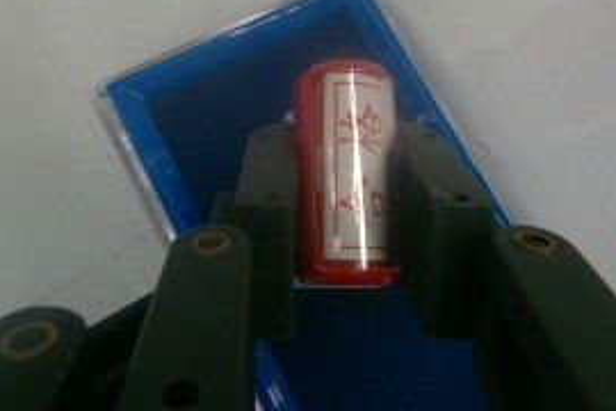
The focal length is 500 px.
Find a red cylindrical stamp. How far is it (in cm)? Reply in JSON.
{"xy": [343, 90], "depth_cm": 9.7}
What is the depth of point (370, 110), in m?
0.10
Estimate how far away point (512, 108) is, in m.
0.17
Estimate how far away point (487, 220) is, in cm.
7.5
